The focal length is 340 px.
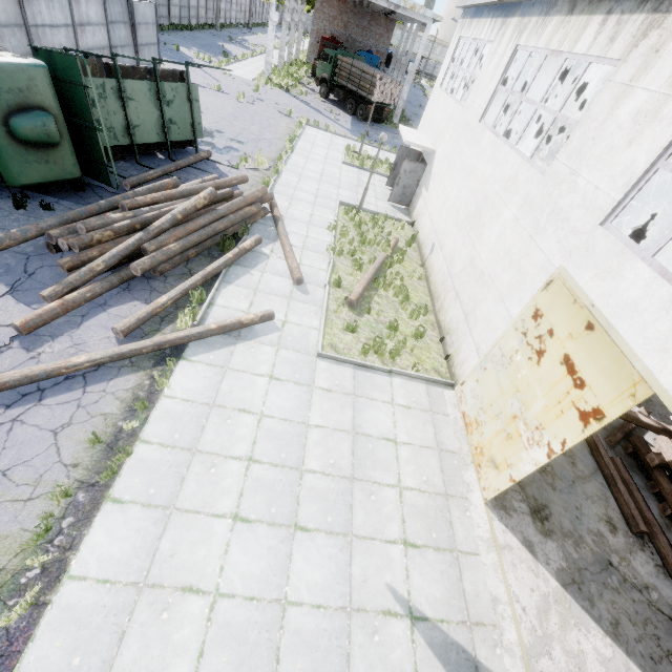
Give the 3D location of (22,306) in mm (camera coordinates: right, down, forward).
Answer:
(-6756, -645, 7242)

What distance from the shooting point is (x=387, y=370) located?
8758 millimetres

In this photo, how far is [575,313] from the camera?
5695 millimetres

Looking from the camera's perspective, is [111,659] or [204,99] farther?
[204,99]

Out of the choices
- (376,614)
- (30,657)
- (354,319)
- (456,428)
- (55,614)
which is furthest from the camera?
(354,319)

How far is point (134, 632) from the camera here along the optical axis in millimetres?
4324

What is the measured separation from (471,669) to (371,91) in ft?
113

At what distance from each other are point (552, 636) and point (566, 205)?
7.59 meters

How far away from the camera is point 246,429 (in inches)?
263

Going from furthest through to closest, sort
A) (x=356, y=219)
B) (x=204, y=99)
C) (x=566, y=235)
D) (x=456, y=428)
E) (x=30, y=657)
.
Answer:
(x=204, y=99), (x=356, y=219), (x=456, y=428), (x=566, y=235), (x=30, y=657)

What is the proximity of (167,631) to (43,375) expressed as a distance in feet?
15.6

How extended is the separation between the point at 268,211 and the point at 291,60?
40223mm

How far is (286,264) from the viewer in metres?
11.1

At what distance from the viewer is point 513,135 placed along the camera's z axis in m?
19.7

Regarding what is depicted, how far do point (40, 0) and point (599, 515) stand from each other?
24.5 metres

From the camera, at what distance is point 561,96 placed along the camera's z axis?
18.3m

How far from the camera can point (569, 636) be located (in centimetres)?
554

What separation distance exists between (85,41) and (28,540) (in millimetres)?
21024

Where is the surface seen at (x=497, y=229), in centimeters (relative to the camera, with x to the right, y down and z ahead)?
(422, -279, 879)

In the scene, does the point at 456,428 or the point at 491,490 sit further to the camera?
the point at 456,428

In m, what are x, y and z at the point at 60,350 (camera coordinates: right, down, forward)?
(-5.58, 0.29, 6.80)

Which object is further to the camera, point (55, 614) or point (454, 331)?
point (454, 331)

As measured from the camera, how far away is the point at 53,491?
4.94 m
